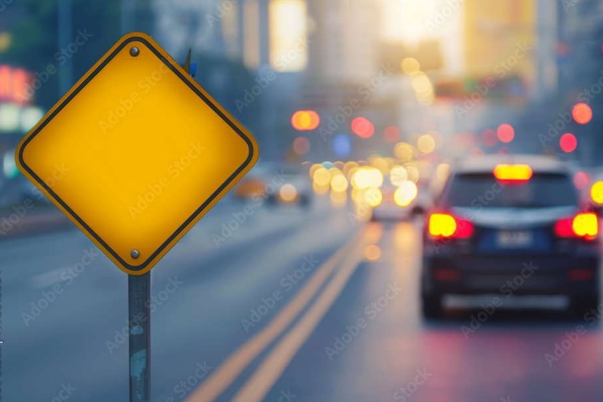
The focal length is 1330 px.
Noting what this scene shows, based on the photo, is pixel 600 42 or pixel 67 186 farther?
pixel 600 42

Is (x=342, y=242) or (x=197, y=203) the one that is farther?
(x=342, y=242)

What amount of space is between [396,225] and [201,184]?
106 ft

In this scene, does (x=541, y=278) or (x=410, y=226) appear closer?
(x=541, y=278)

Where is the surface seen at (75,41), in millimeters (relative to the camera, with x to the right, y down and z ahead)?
(-10176, -7175, 59952)

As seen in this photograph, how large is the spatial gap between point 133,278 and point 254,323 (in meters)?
8.65

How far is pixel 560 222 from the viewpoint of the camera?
13.0 m

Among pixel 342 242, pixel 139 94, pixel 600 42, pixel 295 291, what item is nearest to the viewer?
pixel 139 94

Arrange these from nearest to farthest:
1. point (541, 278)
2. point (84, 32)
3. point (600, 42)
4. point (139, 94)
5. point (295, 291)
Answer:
point (139, 94) → point (541, 278) → point (295, 291) → point (600, 42) → point (84, 32)

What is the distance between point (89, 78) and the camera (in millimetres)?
4672

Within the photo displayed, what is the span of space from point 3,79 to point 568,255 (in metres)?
49.4

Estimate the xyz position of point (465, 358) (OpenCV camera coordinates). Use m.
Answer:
(1.32, 1.28, 10.77)

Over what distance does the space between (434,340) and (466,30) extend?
4083cm

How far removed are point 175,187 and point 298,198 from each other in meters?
48.9

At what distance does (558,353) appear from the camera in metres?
11.0

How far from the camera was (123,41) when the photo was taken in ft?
15.2

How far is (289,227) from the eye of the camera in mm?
35907

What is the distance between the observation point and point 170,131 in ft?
15.1

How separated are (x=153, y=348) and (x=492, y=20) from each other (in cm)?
3795

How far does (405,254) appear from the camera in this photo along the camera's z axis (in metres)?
24.5

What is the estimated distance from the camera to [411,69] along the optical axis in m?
72.9

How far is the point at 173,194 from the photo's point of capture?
4.60m

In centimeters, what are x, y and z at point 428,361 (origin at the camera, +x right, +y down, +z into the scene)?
(101, 128, 1059)
